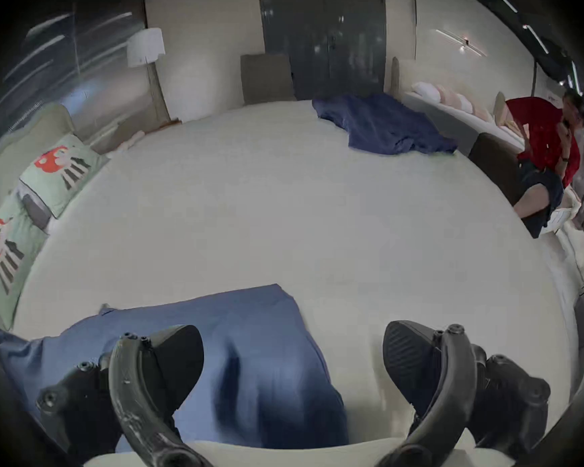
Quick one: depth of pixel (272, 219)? About 0.224 metres.
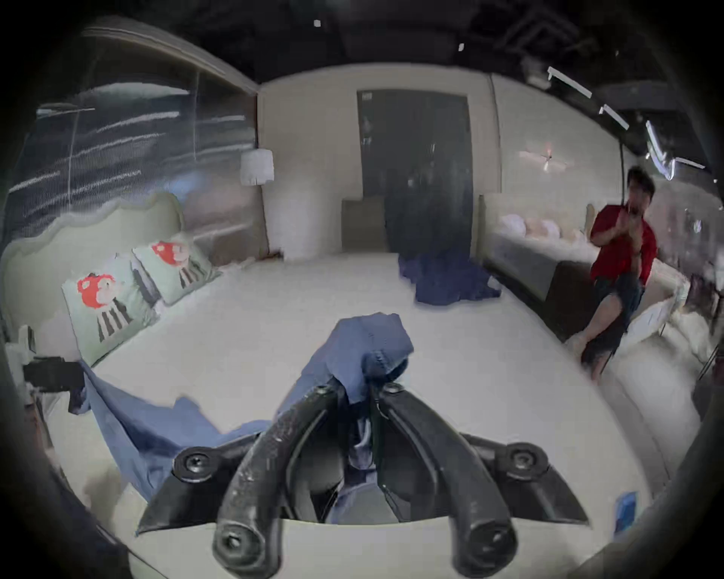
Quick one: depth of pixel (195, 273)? About 0.917 metres.
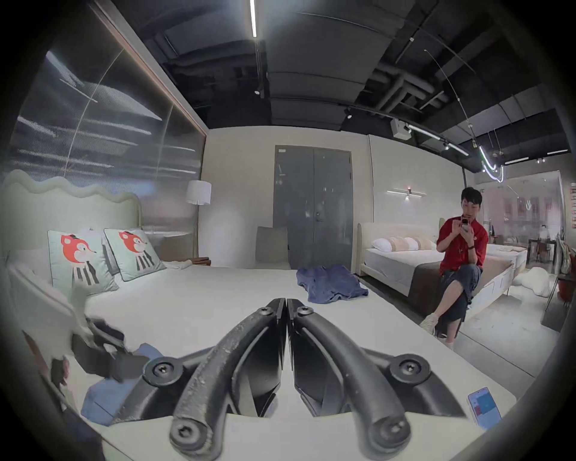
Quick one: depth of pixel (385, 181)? About 2.925 metres.
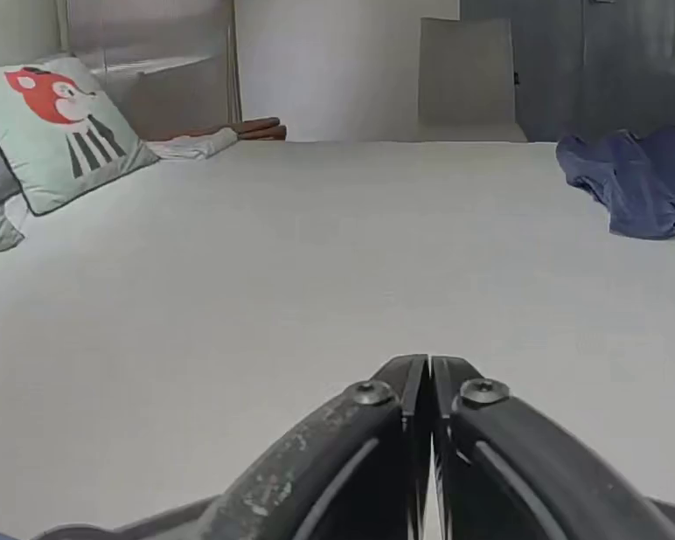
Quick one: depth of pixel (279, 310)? About 0.588 metres.
